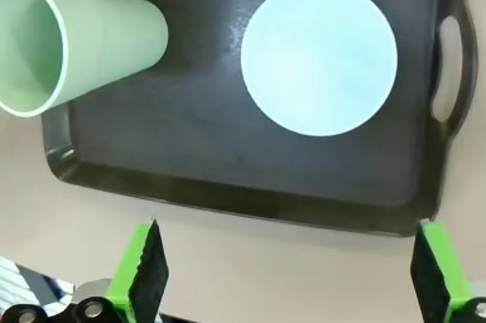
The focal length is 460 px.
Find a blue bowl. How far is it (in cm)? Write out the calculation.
Location: (320, 57)
Edges: (241, 58), (397, 58)
Span in the image = 397 − 241 = 156 px
Physical span ≈ 11.3 cm
Depth = focal length × physical span / span in the image = 460 × 11.3 / 156 = 33.3 cm
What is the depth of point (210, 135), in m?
0.41
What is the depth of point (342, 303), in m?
0.43
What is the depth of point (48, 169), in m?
0.48
